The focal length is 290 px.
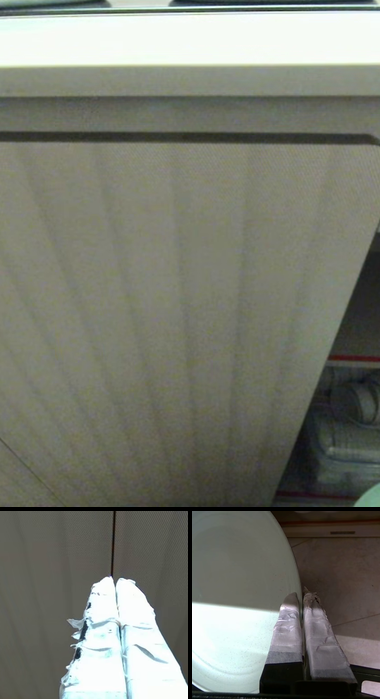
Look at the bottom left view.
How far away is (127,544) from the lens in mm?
306

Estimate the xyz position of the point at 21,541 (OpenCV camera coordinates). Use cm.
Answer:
(-7.8, -6.8, 31.4)

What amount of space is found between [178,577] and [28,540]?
0.17 meters

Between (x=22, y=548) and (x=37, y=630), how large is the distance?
0.16 m

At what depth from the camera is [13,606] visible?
40.3 centimetres

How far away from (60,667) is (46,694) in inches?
5.33

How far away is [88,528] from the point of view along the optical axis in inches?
11.56

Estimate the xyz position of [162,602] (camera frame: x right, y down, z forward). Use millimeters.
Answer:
(87, -4, 372)

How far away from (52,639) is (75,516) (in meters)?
0.23

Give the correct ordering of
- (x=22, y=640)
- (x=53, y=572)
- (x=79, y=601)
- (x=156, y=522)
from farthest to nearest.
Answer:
1. (x=22, y=640)
2. (x=79, y=601)
3. (x=53, y=572)
4. (x=156, y=522)

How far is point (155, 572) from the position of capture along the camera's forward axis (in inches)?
13.09

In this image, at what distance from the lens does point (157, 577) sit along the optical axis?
1.116 ft

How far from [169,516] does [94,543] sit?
79 millimetres

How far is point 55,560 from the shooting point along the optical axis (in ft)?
1.08

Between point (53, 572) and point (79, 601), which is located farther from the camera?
point (79, 601)

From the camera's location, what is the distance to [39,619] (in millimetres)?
420

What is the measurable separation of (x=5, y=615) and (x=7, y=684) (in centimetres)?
24.5

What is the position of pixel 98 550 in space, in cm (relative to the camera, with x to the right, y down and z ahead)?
(0.4, -5.9, 31.4)

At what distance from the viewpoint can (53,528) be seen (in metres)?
0.30

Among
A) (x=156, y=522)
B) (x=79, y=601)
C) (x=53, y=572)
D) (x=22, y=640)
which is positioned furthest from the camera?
(x=22, y=640)

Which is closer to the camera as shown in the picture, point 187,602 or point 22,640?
point 187,602

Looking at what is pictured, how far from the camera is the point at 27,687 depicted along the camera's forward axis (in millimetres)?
614
